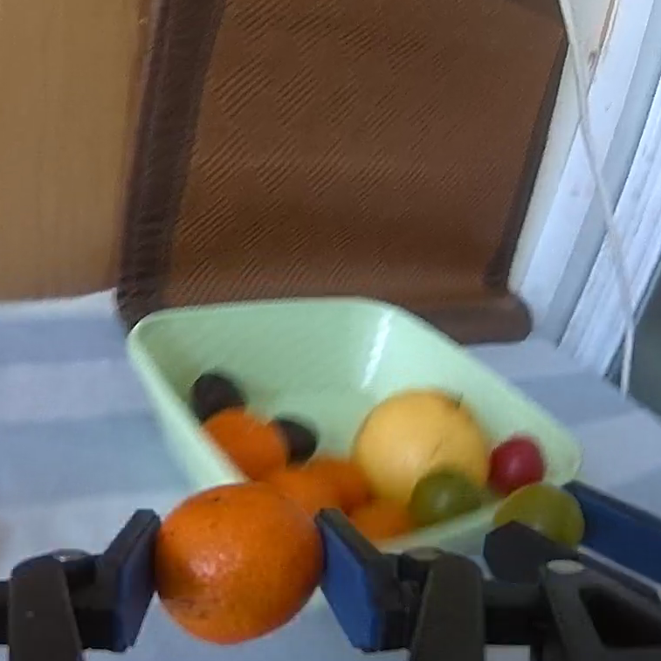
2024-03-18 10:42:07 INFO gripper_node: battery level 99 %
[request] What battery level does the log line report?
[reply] The log line reports a battery level of 99 %.
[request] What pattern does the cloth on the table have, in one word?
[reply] Stripes
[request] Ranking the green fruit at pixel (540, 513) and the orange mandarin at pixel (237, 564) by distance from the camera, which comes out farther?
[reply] The green fruit
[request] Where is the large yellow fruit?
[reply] The large yellow fruit is in the basin, next to a smaller green fruit.
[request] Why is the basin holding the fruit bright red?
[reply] The basin holding the fruit is not red; it is light green.
